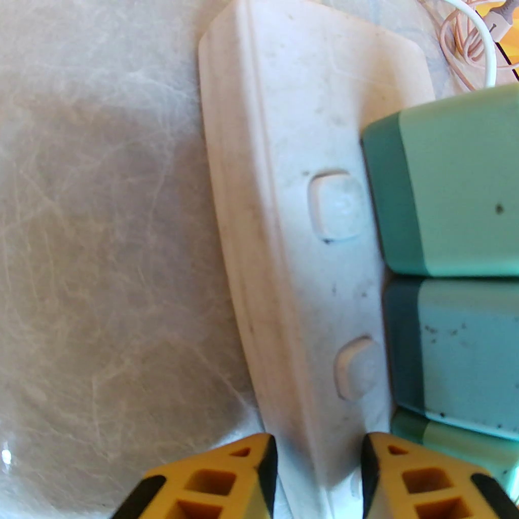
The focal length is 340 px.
Ignoring sideways offset, the long white plastic power strip is ahead of the fingertips along the tool axis by 1.9 centimeters.
The gripper is lined up with the long white plastic power strip once it moves 0.3 centimeters right and 9.2 centimeters up.
